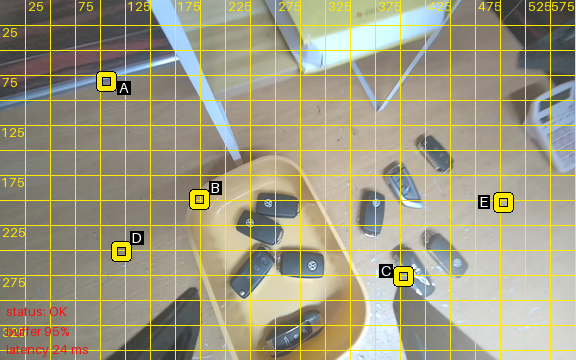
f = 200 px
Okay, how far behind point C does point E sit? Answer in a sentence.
The depth of point E exceeds that of point C by 5.0 cm.
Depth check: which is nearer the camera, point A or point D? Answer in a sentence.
In the comparison between point A and point D, the closer to the camera is point D.
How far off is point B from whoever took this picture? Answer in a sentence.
The distance from the camera to point B is 26.8 cm.
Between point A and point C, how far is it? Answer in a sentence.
The Euclidean distance from point C to point A measures 60.5 cm.
